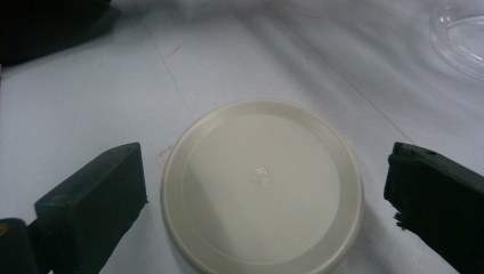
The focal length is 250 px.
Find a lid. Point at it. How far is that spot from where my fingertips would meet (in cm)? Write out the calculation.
Where the fingertips would meet: pixel (261, 151), depth ≈ 11.2 cm
Lid: pixel (263, 188), depth ≈ 11.8 cm
Ahead = object depth − fingertip depth = 11.8 − 11.2 = 0.6 cm
Right of the fingertips ≈ 0.1 cm
Down from the fingertips ≈ 1.8 cm
Straight-line distance = √(ahead² + right² + down²) = √(0.6² + 0.1² + 1.8²) = 1.9 cm
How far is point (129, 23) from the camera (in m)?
0.20
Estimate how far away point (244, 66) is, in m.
0.16
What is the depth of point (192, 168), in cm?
12.5
